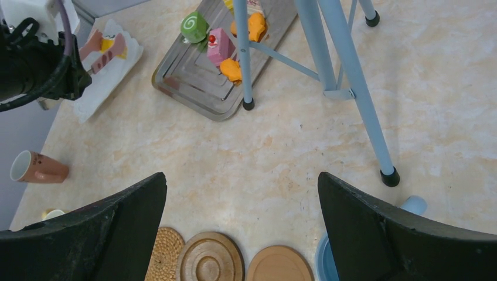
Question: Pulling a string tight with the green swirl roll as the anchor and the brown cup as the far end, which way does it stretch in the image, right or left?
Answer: Left

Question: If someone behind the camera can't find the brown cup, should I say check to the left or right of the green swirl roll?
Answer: Left

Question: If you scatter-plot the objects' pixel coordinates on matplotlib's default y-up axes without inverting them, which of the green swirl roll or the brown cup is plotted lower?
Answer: The green swirl roll

